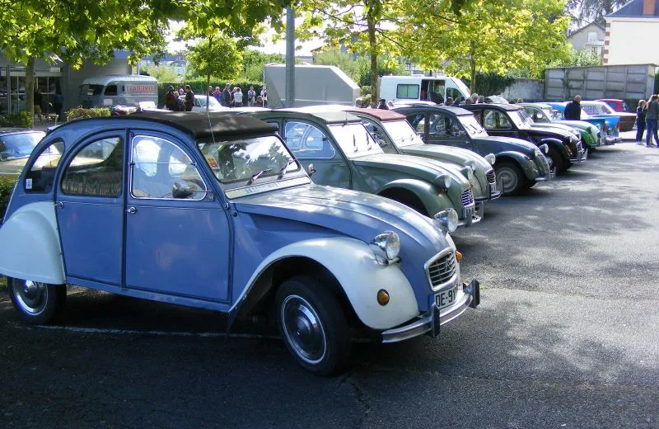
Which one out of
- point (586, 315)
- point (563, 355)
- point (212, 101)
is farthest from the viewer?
point (212, 101)

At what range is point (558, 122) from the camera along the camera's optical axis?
819 inches

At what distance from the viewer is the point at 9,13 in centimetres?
1059

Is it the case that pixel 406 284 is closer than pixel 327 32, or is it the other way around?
pixel 406 284

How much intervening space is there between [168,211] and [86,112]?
2155 centimetres

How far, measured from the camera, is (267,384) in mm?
5328

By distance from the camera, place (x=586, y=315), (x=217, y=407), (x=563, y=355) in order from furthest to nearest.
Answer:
(x=586, y=315), (x=563, y=355), (x=217, y=407)

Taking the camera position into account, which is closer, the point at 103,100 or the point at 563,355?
the point at 563,355

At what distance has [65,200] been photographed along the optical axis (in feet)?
21.4

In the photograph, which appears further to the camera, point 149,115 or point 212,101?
point 212,101

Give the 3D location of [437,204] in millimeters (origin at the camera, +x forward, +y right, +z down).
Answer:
(9422, 1383, -131)

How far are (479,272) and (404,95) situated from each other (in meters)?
27.1

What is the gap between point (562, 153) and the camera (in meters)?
17.5

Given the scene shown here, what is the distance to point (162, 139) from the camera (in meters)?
6.09

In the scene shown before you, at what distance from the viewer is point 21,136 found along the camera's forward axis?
547 inches

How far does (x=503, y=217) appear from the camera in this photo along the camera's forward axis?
12453 mm

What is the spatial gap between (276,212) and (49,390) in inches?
81.7

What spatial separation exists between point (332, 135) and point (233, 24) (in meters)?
1.98

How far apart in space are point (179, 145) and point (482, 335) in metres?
3.01

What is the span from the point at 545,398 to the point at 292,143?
19.3 ft

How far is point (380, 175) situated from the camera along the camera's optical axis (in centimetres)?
977

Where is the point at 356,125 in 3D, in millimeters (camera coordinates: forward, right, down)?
(10477, 380, -1257)

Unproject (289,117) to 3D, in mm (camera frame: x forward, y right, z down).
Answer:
(10094, -547, -1324)
